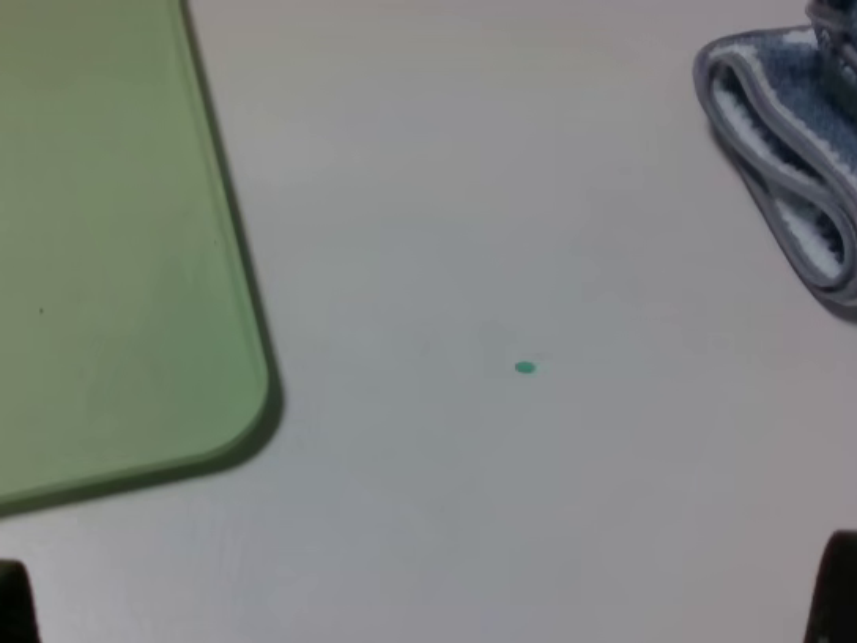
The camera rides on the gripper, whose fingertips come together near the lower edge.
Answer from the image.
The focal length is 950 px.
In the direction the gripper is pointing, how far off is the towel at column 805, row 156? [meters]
0.324 metres

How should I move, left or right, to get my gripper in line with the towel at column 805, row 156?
right

